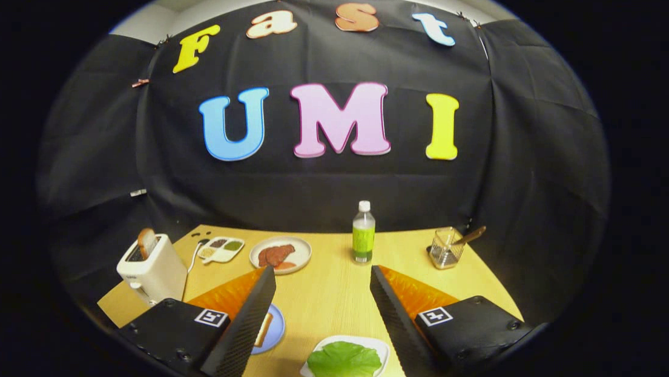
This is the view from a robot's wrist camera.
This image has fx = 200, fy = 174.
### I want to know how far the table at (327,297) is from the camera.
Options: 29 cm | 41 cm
41 cm

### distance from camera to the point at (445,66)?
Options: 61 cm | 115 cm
61 cm

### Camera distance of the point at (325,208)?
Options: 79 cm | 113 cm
79 cm

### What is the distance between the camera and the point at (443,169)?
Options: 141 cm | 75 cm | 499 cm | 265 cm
75 cm

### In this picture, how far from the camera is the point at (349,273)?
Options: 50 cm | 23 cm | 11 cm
50 cm

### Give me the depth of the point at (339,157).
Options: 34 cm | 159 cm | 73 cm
73 cm

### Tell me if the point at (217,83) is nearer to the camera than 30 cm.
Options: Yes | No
No

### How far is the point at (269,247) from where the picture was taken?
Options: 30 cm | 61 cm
61 cm

